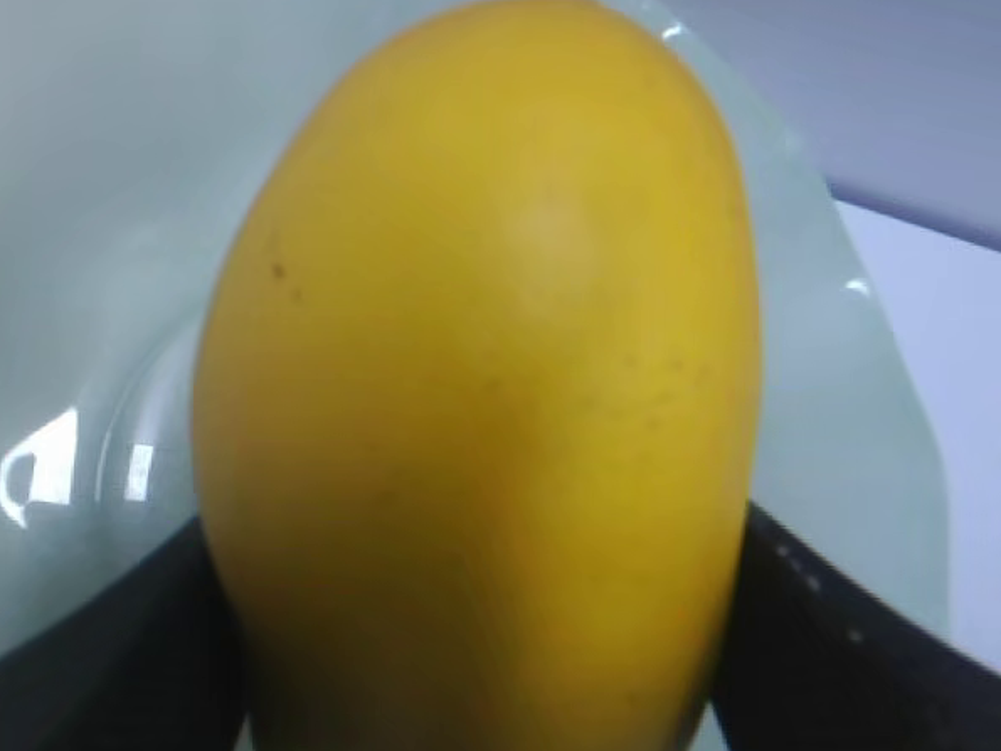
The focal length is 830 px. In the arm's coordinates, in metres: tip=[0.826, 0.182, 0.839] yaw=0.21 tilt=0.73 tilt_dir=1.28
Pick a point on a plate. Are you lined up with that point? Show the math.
Plate: at (59, 206)
Where the gripper would land if lowered vertically: (478, 546)
Offset right in the image ≈ -0.065 m
Offset up in the image ≈ 0.062 m
Image right, in the arm's axes = (cos(yaw), sin(yaw)) = (cos(0.21), sin(0.21)) = (0.978, 0.208)
Image up, in the arm's axes = (-sin(yaw), cos(yaw)) = (-0.208, 0.978)
Move = offset right × image right + offset up × image up = -0.065 × (0.978, 0.208) + 0.062 × (-0.208, 0.978) = (-0.076, 0.047) m
New position = tip + move = (0.826, 0.182) + (-0.076, 0.047) = (0.750, 0.229) m
Length of the move = √((-0.076)² + 0.047²) = 0.089 m
Lined up (within 0.02 m)? 0.089 ≥ 0.02, so no
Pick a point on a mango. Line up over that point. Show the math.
Mango: at (480, 393)
Where the gripper would land if lowered vertically: (478, 546)
Offset right in the image ≈ -0.022 m
Offset up in the image ≈ 0.013 m
Image right, in the arm's axes = (cos(yaw), sin(yaw)) = (cos(0.21), sin(0.21)) = (0.978, 0.208)
Image up, in the arm's axes = (-sin(yaw), cos(yaw)) = (-0.208, 0.978)
Move = offset right × image right + offset up × image up = -0.022 × (0.978, 0.208) + 0.013 × (-0.208, 0.978) = (-0.024, 0.008) m
New position = tip + move = (0.826, 0.182) + (-0.024, 0.008) = (0.802, 0.190) m
Length of the move = √((-0.024)² + 0.008²) = 0.025 m
Lined up before moving (within 0.02 m)? 0.025 ≥ 0.02, so no
